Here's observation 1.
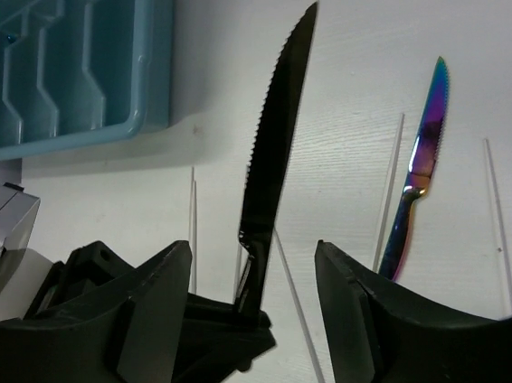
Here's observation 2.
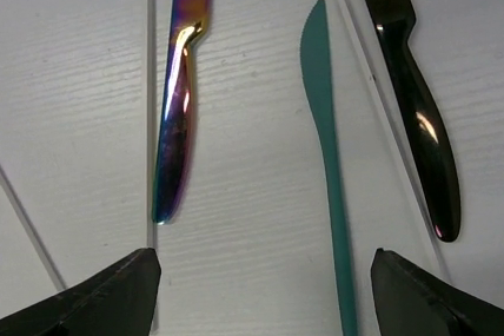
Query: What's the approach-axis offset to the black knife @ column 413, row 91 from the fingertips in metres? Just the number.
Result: 0.094
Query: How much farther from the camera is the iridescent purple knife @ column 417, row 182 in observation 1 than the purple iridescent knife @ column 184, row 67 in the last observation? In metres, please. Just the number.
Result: 0.063
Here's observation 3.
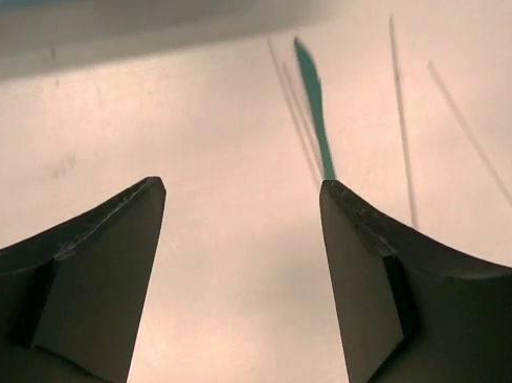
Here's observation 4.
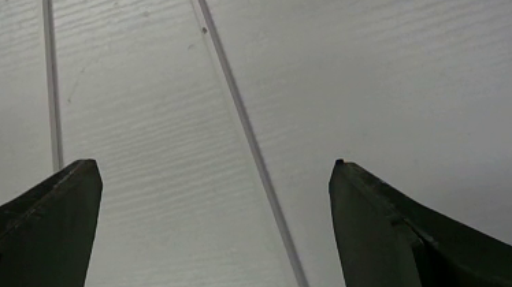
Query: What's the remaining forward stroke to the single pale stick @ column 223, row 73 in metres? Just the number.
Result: 0.104
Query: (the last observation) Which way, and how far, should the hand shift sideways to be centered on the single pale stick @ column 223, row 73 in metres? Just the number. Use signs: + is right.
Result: +0.005
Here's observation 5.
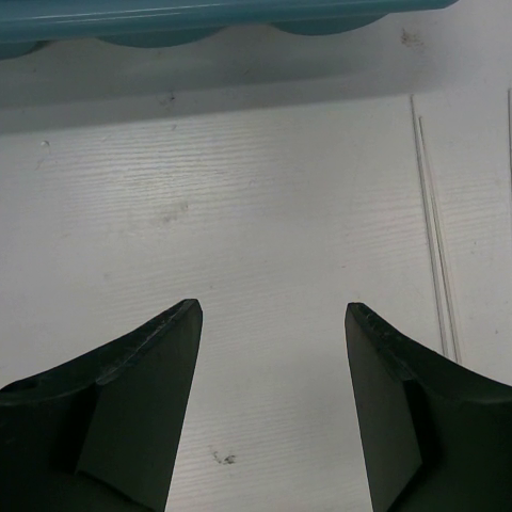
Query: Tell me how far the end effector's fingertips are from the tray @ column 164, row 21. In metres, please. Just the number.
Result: 0.176
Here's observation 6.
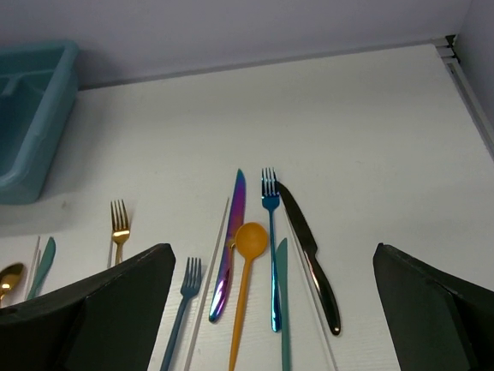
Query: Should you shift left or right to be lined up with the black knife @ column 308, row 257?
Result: right
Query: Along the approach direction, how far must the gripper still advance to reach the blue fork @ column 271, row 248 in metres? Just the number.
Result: 0.152
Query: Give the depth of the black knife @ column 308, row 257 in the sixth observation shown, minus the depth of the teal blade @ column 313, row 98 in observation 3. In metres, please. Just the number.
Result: 0.081
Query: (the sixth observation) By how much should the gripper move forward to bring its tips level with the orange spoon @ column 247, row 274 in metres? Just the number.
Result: 0.119
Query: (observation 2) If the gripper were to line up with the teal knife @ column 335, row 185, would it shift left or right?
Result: right
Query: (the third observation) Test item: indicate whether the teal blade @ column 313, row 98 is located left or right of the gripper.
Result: right
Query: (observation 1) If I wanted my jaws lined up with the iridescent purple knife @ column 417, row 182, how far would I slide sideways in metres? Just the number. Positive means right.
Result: +0.140
